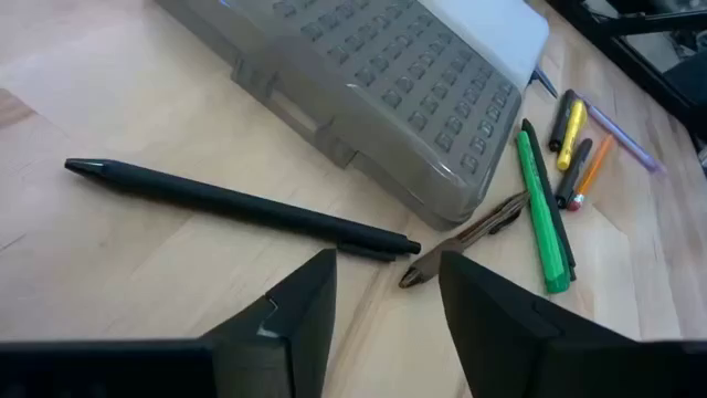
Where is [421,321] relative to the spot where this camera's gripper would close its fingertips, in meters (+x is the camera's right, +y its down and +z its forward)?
(0.020, 0.037, 0.059)

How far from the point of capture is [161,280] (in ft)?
0.415

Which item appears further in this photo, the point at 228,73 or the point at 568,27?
the point at 568,27

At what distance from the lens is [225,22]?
0.593 ft

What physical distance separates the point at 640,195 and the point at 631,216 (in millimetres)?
54

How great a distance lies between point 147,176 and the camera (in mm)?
135

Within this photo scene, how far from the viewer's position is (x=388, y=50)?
0.202 metres

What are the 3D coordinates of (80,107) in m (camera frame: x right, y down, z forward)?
(-0.111, -0.038, 0.141)

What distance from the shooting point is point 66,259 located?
0.382 ft

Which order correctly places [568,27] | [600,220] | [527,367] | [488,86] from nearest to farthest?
1. [527,367]
2. [488,86]
3. [600,220]
4. [568,27]

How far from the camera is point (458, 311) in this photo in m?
0.091

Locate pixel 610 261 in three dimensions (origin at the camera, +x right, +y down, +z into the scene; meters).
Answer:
(0.197, 0.045, 0.274)

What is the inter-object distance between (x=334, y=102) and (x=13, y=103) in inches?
4.97

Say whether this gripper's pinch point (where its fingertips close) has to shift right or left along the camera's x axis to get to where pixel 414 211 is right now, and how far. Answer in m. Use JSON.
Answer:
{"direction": "right", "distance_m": 0.022}

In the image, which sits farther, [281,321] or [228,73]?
[228,73]

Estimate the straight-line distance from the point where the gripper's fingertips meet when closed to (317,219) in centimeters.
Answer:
6.0

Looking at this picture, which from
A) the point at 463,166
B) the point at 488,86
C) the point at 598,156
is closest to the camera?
the point at 463,166

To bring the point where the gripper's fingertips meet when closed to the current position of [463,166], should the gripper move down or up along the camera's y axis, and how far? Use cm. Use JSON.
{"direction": "up", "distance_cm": 3.8}

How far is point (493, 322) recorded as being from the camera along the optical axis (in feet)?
0.240

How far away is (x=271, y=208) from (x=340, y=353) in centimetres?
6.6

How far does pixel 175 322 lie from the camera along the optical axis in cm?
12.2

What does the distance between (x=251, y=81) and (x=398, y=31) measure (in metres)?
0.095

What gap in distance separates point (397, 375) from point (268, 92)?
5.91 inches

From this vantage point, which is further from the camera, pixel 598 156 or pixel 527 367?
pixel 598 156

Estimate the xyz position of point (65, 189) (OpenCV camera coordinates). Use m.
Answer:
(-0.103, -0.005, 0.126)

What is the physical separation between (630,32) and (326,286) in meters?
0.740

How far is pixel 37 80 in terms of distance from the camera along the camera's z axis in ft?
0.455
